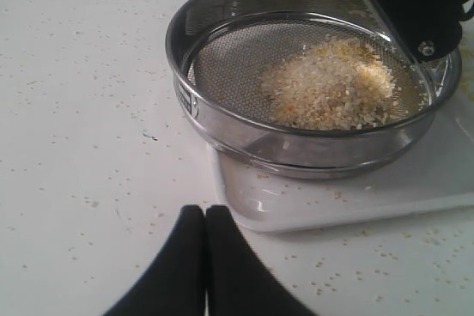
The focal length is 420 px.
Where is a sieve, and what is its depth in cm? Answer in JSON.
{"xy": [252, 22], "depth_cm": 39.8}
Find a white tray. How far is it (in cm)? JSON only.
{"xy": [431, 179], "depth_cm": 28.4}
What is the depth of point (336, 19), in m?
0.391
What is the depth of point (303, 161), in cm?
26.5
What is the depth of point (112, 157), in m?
0.313
